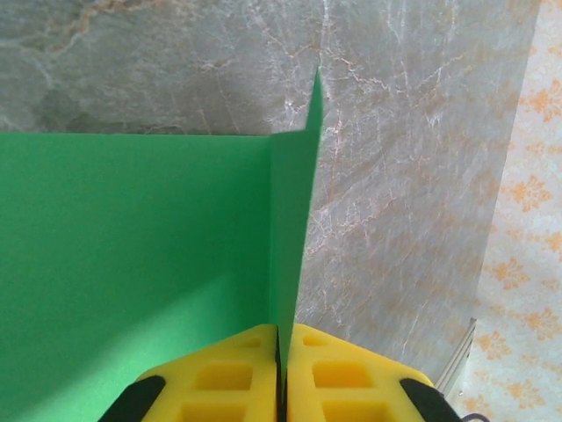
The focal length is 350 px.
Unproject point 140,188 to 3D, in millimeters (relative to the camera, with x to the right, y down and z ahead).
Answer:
(-33, -6, 83)

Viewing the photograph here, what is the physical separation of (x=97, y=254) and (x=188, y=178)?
1.15 inches

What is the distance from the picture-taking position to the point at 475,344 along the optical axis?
0.64 m

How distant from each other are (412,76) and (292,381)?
18.6cm

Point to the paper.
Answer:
(294, 229)

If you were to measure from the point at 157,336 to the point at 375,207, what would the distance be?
0.452ft

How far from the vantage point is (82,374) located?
8.3 cm

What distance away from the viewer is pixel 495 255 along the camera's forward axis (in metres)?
0.60

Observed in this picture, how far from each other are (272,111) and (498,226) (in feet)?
2.00

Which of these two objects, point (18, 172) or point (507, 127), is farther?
point (507, 127)

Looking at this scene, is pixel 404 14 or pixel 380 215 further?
pixel 380 215

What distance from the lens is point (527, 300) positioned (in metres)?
0.57

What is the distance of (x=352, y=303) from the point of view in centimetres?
19.7

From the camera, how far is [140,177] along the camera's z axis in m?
0.08

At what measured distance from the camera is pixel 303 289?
154mm

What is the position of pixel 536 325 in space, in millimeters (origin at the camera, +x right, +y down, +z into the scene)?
(433, 190, 571)

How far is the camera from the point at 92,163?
0.07 metres

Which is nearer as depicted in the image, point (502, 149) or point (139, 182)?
point (139, 182)
